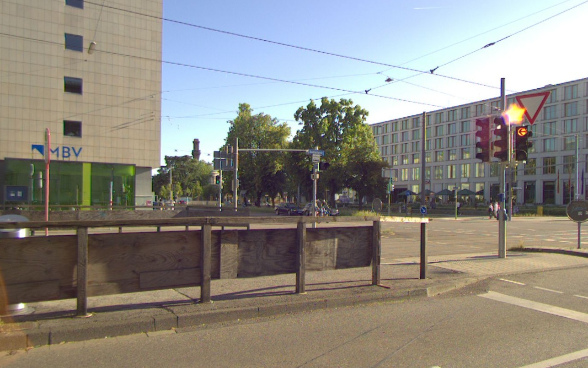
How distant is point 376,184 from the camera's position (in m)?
59.3

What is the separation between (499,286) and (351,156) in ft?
167

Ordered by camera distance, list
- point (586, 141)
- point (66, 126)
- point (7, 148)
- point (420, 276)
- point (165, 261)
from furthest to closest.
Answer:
point (586, 141), point (66, 126), point (7, 148), point (420, 276), point (165, 261)

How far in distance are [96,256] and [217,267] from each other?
147 cm

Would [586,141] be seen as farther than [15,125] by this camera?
Yes

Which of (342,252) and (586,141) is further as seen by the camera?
(586,141)

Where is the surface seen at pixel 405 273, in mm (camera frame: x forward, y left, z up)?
(8003, -1993, -1551)

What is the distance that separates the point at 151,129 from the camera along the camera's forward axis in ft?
128

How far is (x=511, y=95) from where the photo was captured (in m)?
10.9

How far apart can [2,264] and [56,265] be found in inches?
19.6

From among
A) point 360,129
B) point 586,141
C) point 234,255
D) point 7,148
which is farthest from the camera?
point 586,141

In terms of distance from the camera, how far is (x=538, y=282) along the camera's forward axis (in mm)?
7960

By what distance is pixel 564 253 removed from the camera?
38.1 feet

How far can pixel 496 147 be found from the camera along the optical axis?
11.8 meters

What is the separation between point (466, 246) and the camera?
45.0 feet

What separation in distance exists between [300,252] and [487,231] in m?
16.3

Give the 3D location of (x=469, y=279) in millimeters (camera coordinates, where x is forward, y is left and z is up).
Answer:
(8074, -3186, -1666)

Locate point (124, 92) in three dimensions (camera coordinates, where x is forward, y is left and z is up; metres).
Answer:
(38.10, 14.18, 7.37)

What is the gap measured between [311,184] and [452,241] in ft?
183

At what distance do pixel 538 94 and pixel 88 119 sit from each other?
113ft

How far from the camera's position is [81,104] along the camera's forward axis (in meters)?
36.4

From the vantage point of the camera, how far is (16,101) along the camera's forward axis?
1348 inches

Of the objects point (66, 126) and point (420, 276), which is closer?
point (420, 276)
